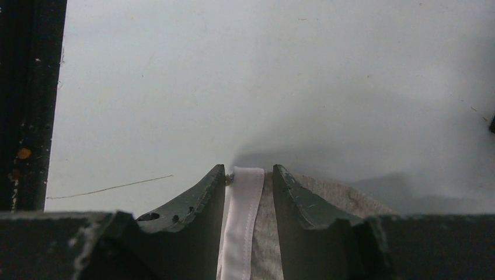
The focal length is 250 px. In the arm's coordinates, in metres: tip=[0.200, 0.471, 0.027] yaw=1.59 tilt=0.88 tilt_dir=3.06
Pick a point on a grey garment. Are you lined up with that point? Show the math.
Grey garment: at (342, 195)
Where the gripper would land if lowered straight down: (247, 168)
Offset right in the image ≈ 0.063 m
Offset up in the image ≈ -0.019 m
Image right, in the arm's axes = (cos(yaw), sin(yaw)) = (cos(1.59), sin(1.59)) = (-0.019, 1.000)
Image up, in the arm's axes = (-sin(yaw), cos(yaw)) = (-1.000, -0.019)
Move = offset right × image right + offset up × image up = 0.063 × (-0.019, 1.000) + (-0.019) × (-1.000, -0.019) = (0.018, 0.063) m
Goal = tip + move = (0.200, 0.471) + (0.018, 0.063) = (0.218, 0.534) m
Distance to move = √(0.018² + 0.063²) = 0.066 m
Lined up (within 0.02 m)? 0.066 ≥ 0.02, so no
